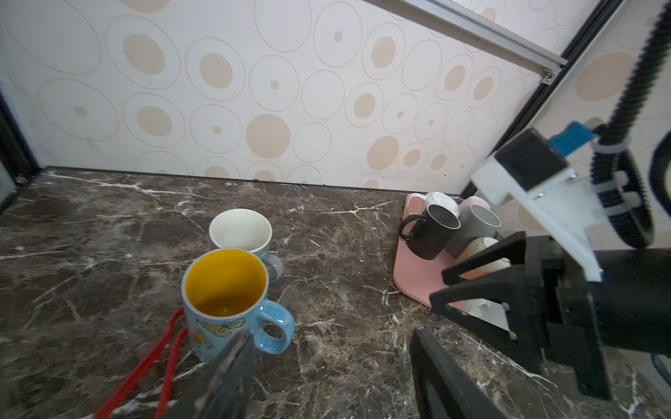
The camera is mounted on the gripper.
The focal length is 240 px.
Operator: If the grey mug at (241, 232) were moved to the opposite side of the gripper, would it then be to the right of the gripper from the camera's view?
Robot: Yes.
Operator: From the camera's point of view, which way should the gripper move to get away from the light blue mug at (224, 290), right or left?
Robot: Right.
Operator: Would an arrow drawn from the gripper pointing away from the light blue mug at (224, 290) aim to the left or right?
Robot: Right.
